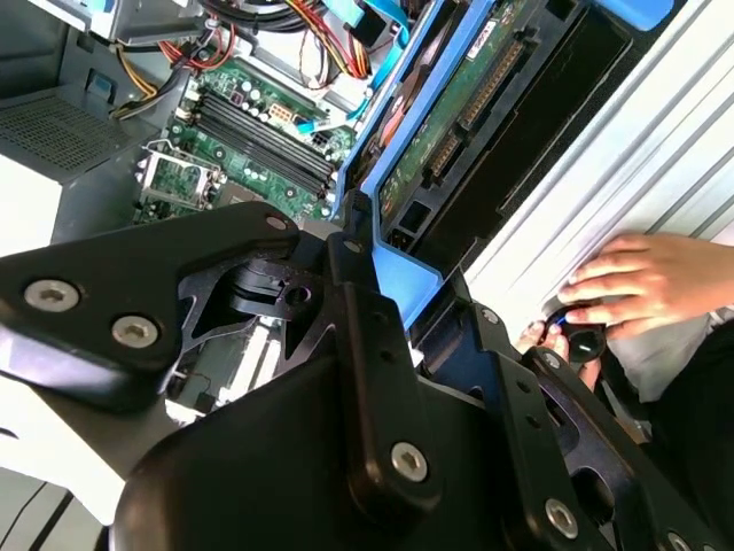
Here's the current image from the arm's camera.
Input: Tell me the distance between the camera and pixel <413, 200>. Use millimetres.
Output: 138
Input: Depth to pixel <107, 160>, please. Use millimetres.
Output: 352
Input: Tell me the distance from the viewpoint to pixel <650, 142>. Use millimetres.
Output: 418
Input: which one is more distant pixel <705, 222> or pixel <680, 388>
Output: pixel <680, 388>
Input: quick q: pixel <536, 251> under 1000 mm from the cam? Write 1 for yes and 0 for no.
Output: 1
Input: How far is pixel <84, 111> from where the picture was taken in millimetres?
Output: 387
